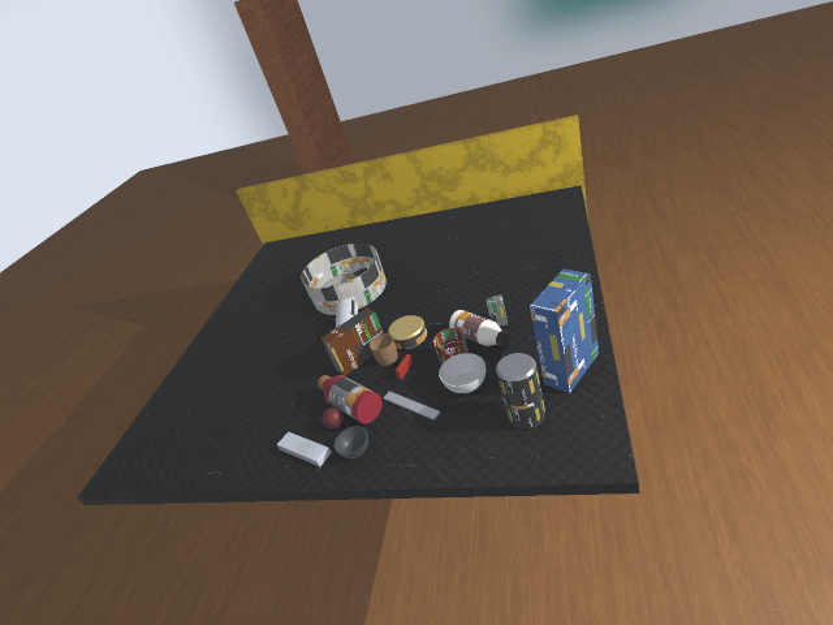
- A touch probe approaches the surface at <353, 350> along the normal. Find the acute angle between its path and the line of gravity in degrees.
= 90
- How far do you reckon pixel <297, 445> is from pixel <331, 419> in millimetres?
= 80
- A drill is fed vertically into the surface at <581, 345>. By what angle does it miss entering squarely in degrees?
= 90
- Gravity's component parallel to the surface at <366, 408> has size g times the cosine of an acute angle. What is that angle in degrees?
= 1
